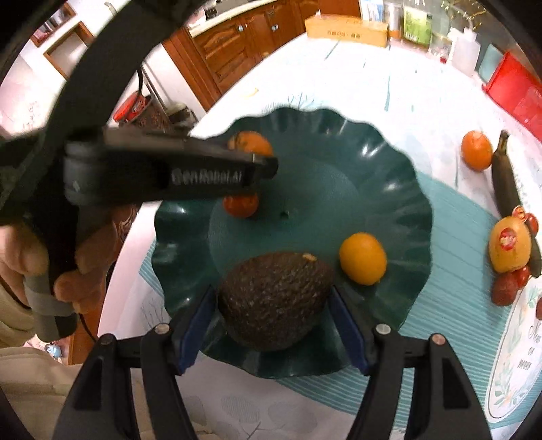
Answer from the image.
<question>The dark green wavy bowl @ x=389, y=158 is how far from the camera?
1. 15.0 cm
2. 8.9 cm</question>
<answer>1</answer>
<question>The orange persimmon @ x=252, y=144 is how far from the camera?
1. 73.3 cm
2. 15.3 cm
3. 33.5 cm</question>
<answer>2</answer>
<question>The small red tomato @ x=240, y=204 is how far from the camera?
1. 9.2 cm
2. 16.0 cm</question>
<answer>2</answer>
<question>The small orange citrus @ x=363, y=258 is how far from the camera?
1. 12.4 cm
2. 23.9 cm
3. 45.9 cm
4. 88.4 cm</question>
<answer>1</answer>
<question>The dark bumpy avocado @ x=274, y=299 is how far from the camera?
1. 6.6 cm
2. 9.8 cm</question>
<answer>2</answer>
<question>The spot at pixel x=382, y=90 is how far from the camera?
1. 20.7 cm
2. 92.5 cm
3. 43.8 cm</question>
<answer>1</answer>
